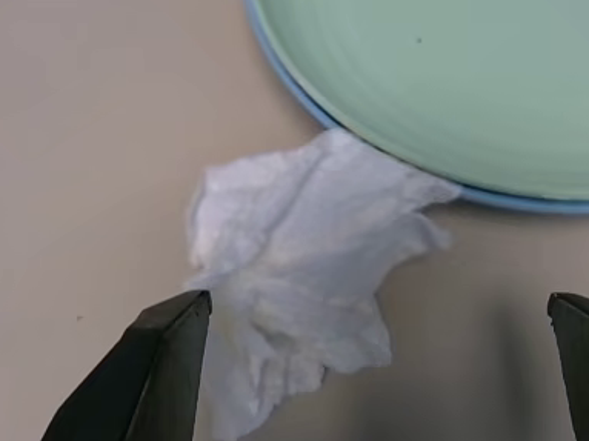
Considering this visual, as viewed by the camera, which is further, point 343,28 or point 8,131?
point 8,131

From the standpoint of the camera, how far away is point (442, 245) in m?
0.15

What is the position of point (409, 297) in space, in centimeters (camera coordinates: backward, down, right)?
(-16.2, 2.1, 3.2)

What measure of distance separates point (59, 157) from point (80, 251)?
3.6 cm

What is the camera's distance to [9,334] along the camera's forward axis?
0.19m

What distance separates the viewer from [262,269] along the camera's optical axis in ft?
0.50

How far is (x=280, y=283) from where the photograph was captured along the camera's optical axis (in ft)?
0.50

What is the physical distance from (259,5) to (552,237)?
0.10m

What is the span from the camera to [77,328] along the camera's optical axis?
18.2 centimetres

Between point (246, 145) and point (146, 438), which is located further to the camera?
point (246, 145)

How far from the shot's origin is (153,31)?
21.5 centimetres

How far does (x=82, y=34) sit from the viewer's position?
0.730 ft

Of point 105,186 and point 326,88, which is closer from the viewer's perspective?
point 326,88

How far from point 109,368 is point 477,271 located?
105 millimetres

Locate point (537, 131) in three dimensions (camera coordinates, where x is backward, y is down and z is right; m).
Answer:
(-0.160, -0.024, 0.065)

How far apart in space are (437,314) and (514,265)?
0.03m

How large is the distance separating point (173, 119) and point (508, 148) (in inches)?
4.17

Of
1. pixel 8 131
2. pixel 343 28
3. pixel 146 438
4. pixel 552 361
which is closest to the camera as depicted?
pixel 146 438

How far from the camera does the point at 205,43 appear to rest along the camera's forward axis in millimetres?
208

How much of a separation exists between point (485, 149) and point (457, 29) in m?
0.04

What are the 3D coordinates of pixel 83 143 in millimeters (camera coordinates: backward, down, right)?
(-205, -25, -70)

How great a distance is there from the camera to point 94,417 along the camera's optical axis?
7.9cm

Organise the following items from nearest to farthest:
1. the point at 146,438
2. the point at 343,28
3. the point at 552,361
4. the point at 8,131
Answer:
the point at 146,438
the point at 552,361
the point at 343,28
the point at 8,131
